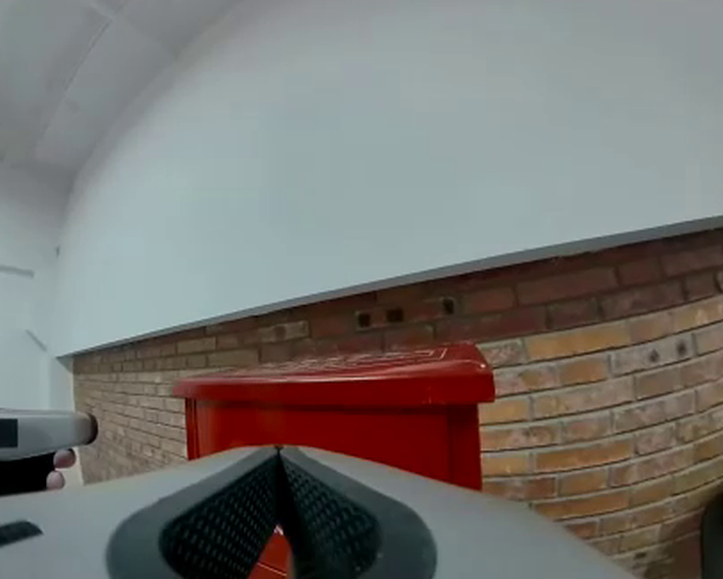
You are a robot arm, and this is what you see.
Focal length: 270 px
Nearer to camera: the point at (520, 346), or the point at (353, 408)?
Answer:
the point at (353, 408)
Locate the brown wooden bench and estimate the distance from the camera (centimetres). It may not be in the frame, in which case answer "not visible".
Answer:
not visible
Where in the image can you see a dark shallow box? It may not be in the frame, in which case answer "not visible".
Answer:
not visible
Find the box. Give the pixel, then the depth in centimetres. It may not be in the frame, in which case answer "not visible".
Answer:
(342, 405), 20.8cm
